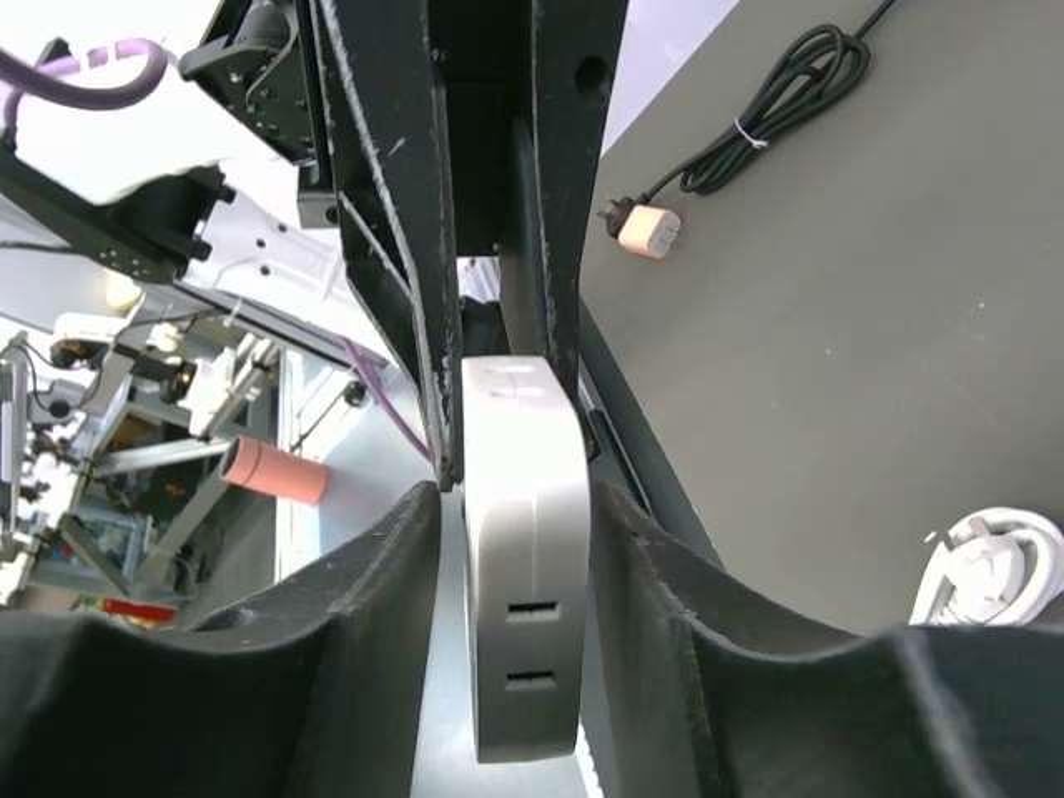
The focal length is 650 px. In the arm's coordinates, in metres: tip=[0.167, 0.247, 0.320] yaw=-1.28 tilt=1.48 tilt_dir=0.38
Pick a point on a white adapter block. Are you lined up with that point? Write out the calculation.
White adapter block: pixel (529, 566)
Going straight down, the gripper lands at: (515, 492)
Gap right in the picture ~ 0.035 m
Gap up in the picture ~ -0.033 m
Picture right, in the arm's axes = (cos(yaw), sin(yaw)) = (cos(-1.28), sin(-1.28)) = (0.287, -0.958)
Picture up, in the arm's axes = (-sin(yaw), cos(yaw)) = (0.958, 0.287)
Move = gap right * picture right + gap up * picture up = 0.035 * (0.287, -0.958) + (-0.033) * (0.958, 0.287) = (-0.022, -0.043) m
New position = tip + move = (0.167, 0.247) + (-0.022, -0.043) = (0.145, 0.204) m
Distance to move = sqrt((-0.022)**2 + (-0.043)**2) = 0.048 m
Lined up (within 0.02 m)? 0.048 >= 0.02, so no
